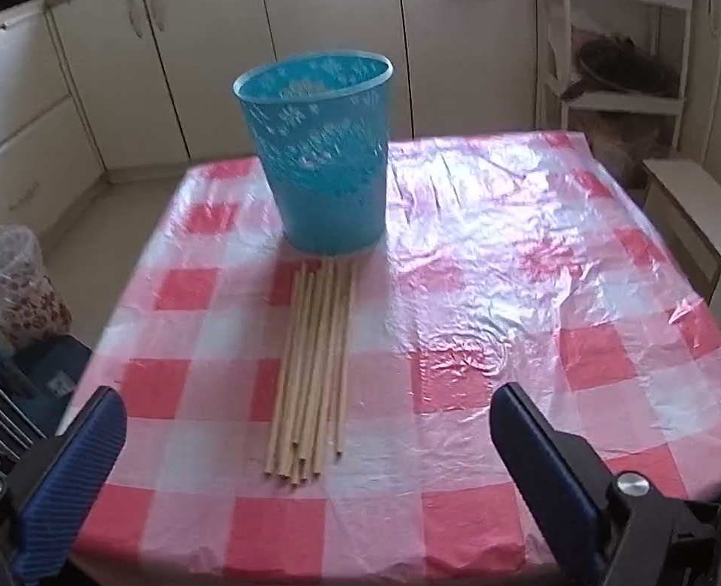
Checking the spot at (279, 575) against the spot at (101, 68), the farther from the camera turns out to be the spot at (101, 68).
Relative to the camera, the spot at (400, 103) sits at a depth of 48.2in.
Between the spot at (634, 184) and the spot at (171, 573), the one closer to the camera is the spot at (171, 573).
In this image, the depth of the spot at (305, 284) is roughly 15.6in.
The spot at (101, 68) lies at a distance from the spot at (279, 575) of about 59.6in.
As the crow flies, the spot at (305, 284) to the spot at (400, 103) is 39.1in.
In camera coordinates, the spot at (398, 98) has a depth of 47.8in.
